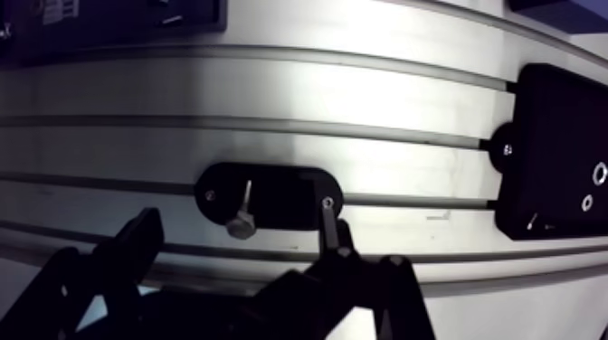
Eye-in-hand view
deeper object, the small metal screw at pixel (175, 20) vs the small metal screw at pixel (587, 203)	the small metal screw at pixel (587, 203)
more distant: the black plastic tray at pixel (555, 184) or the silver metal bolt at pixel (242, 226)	the black plastic tray
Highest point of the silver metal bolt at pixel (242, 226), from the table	2.0 in
